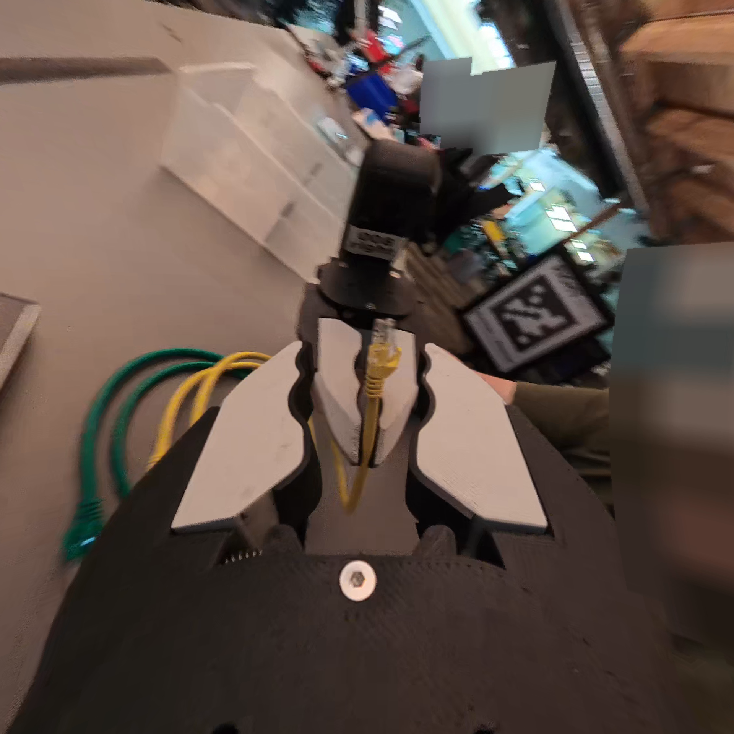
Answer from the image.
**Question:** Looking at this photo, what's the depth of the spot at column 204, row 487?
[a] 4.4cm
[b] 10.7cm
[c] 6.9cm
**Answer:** [c] 6.9cm

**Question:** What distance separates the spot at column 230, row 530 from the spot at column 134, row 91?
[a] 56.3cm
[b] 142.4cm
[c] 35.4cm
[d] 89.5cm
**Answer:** [a] 56.3cm

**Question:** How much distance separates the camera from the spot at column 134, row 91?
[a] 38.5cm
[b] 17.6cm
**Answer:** [a] 38.5cm

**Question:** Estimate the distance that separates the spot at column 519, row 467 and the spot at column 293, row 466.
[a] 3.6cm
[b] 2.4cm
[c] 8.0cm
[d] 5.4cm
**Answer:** [d] 5.4cm

